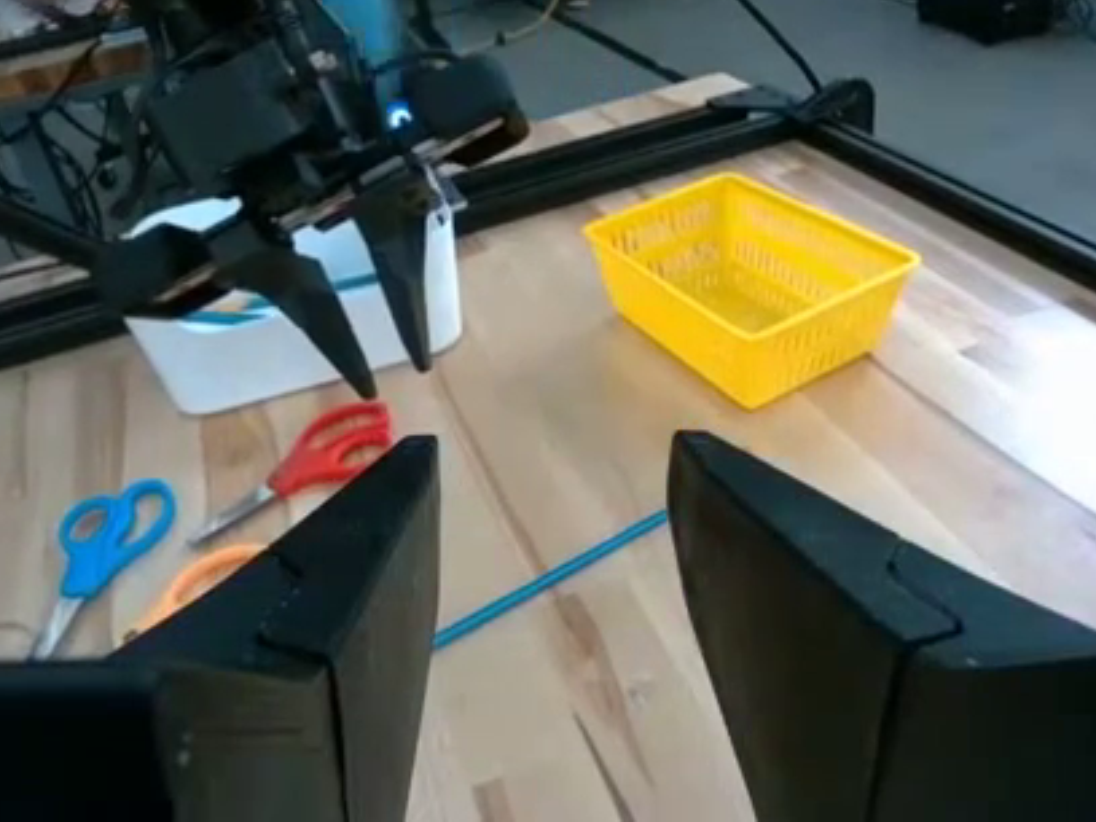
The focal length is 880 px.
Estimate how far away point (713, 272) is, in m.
0.56
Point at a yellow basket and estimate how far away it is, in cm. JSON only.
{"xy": [748, 280], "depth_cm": 54.1}
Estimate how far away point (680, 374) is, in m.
0.48
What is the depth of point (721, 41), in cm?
363.6
